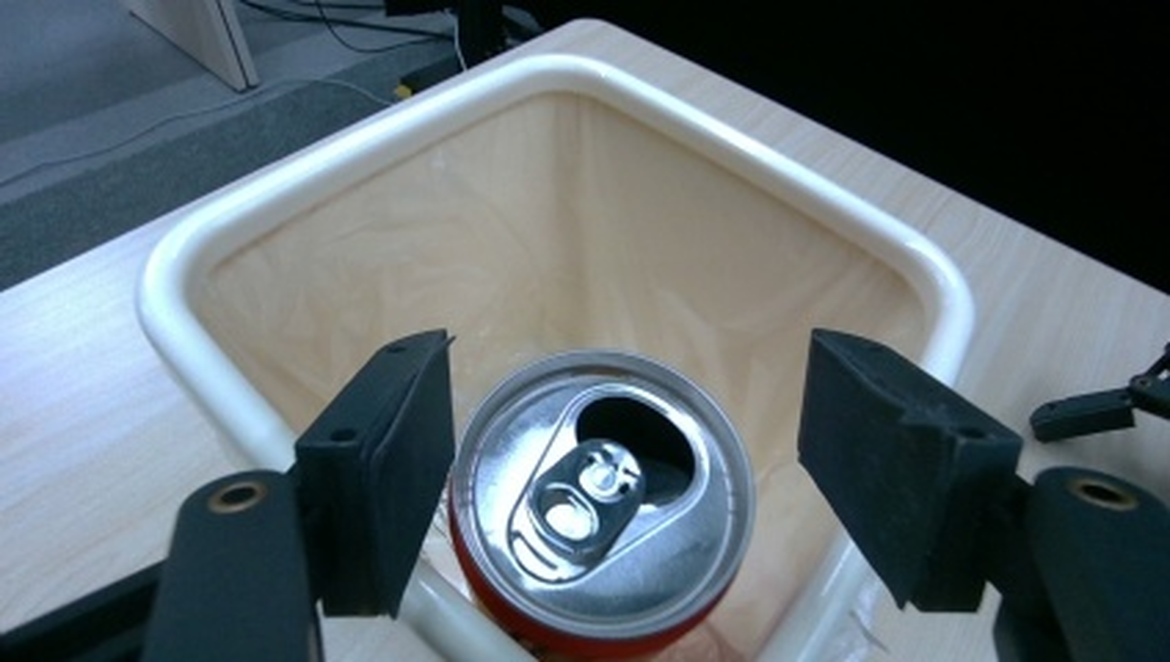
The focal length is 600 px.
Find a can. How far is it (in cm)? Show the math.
Location: (602, 489)
Opposite edges: (451, 504), (751, 504)
Span in pixels = 751 − 451 = 300 px
Actual span ≈ 5.3 cm
Depth = focal length × actual span / span in pixels = 600 × 5.3 / 300 = 10.6 cm
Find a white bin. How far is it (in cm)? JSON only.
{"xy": [542, 213], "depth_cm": 23.8}
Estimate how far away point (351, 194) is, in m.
0.166
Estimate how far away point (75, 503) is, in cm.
24.1
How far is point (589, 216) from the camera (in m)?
0.243
